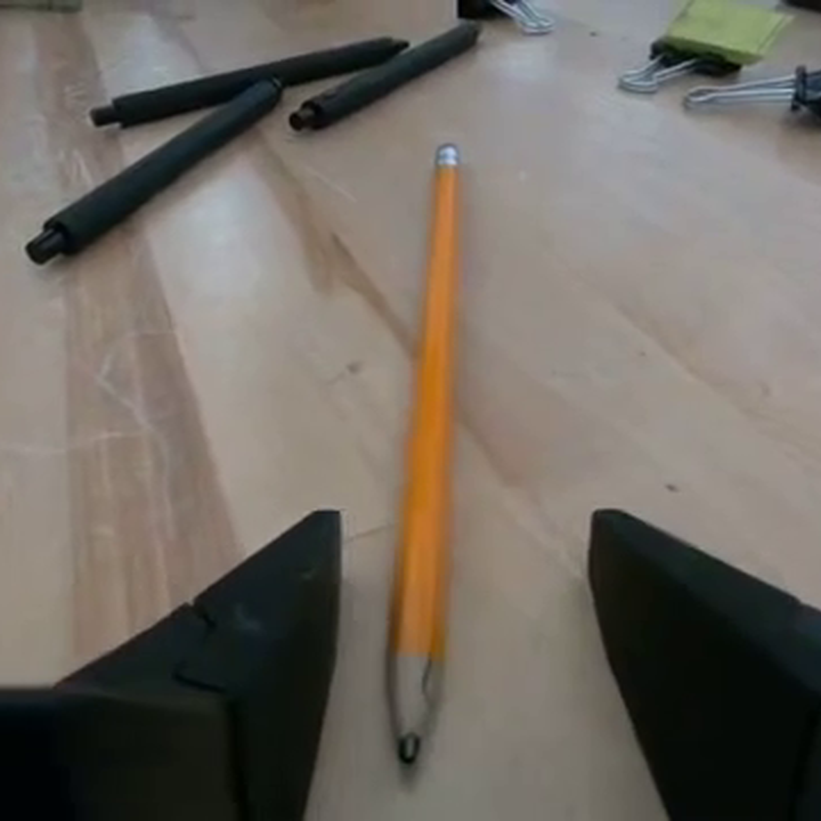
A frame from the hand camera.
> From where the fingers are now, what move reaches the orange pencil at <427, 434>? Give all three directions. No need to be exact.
0 cm left, 1 cm up and 2 cm forward
